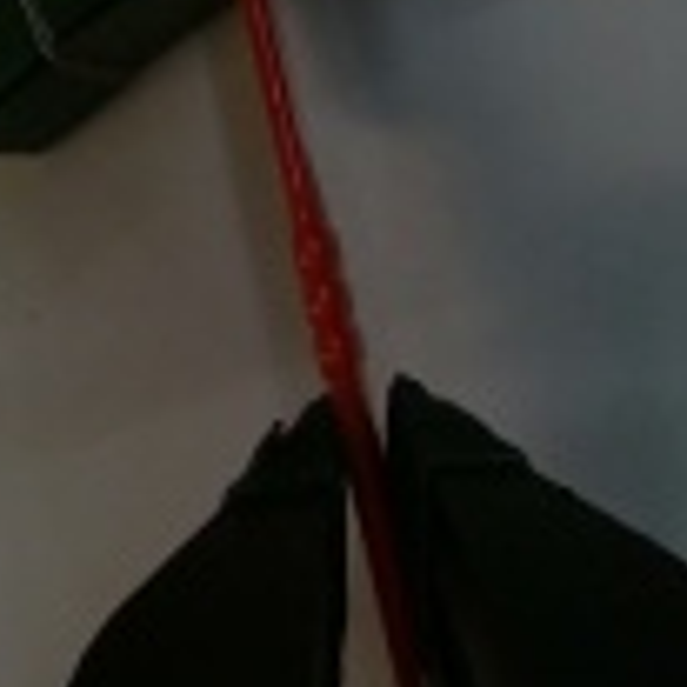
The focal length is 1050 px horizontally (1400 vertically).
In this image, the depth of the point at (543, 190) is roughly 17.0 cm.
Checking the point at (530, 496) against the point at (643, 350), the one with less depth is the point at (530, 496).
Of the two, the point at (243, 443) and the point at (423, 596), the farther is the point at (243, 443).
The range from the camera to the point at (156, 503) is 18.5 cm.
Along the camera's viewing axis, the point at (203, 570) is 9.6 cm out.
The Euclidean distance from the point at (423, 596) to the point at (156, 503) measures 7.3 cm.
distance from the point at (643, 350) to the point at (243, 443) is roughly 6.8 cm
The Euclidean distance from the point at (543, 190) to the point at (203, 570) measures 9.4 cm.
